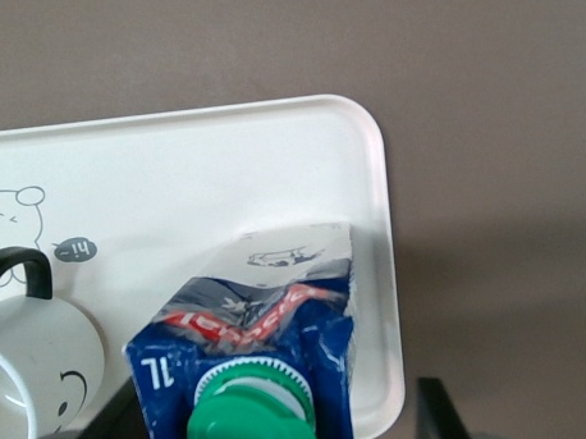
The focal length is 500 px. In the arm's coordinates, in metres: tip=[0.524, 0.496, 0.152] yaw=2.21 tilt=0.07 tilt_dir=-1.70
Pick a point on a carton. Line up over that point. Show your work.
Carton: pixel (256, 392)
Going straight down, the gripper lands at: (290, 394)
Error right in the image ≈ -0.002 m
Error up in the image ≈ 0.022 m
Image right, in the arm's axes = (cos(yaw), sin(yaw)) = (cos(2.21), sin(2.21)) = (-0.597, 0.803)
Image up, in the arm's axes = (-sin(yaw), cos(yaw)) = (-0.803, -0.597)
Move = error right × image right + error up × image up = -0.002 × (-0.597, 0.803) + 0.022 × (-0.803, -0.597) = (-0.016, -0.015) m
New position = tip + move = (0.524, 0.496) + (-0.016, -0.015) = (0.508, 0.481) m
Length of the move = √((-0.016)² + (-0.015)²) = 0.022 m
Already lined up (within 0.02 m)? 0.022 ≥ 0.02, so no
